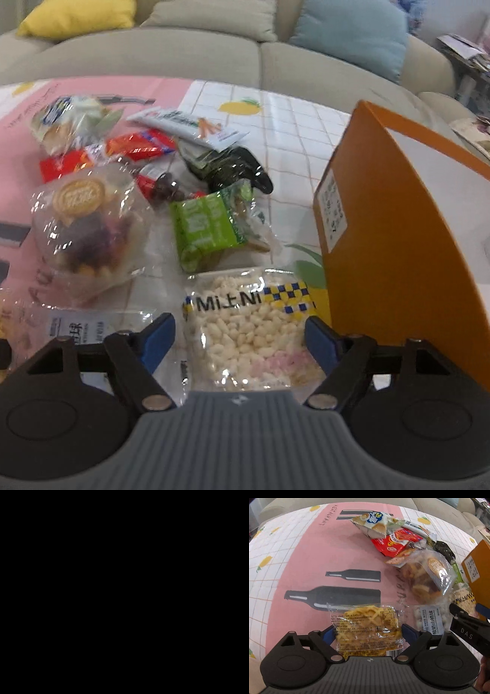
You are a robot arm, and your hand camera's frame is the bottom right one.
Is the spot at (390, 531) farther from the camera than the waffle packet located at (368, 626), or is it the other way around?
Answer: My answer is the spot at (390, 531).
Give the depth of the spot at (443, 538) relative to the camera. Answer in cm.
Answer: 27.4 cm from the camera.
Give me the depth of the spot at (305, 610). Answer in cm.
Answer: It's 16.2 cm away.
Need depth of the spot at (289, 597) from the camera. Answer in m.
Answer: Depth: 0.167 m.
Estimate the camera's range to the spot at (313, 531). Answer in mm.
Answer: 237 mm.
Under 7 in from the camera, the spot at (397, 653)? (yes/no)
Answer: yes
